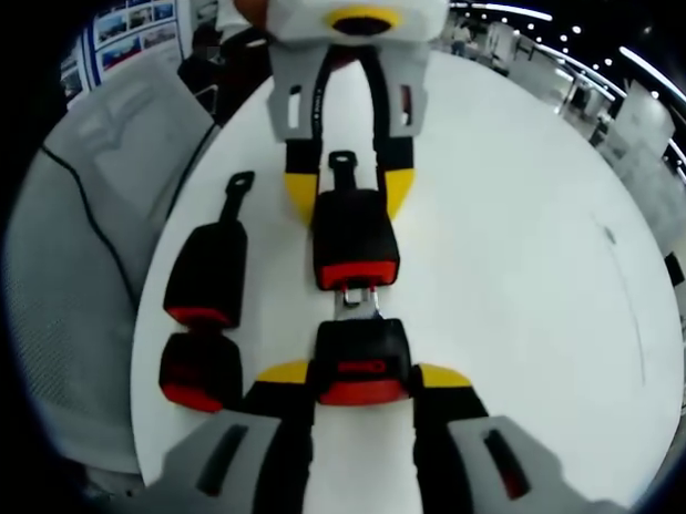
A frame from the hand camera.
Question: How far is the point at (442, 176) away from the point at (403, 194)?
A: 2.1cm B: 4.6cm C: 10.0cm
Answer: C

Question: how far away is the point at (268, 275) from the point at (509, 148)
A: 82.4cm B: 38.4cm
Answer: B

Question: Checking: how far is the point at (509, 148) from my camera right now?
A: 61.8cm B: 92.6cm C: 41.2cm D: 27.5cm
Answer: D

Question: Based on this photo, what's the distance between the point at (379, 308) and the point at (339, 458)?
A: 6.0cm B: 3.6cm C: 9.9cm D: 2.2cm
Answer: C

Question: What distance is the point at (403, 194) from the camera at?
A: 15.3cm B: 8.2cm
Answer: A

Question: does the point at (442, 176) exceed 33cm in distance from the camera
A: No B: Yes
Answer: A

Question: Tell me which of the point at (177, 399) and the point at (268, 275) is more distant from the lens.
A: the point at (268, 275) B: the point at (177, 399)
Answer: A

